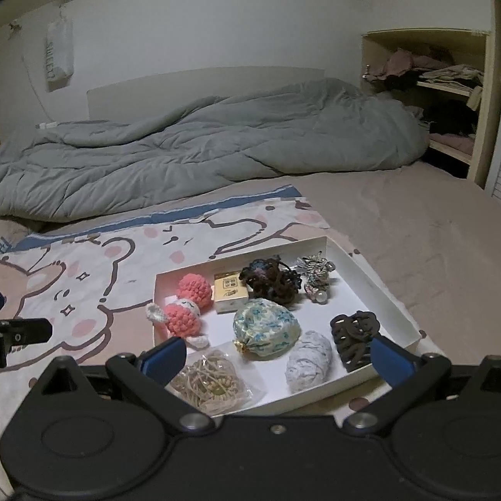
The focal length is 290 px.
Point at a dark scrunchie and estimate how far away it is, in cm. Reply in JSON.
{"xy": [272, 279], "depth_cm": 42.0}
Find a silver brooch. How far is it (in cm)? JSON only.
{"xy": [315, 273], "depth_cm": 44.6}
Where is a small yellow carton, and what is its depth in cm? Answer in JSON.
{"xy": [229, 295], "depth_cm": 42.7}
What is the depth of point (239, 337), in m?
0.355
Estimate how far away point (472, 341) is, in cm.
37.2
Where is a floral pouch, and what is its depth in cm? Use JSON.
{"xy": [267, 328], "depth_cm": 36.7}
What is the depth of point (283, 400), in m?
0.267
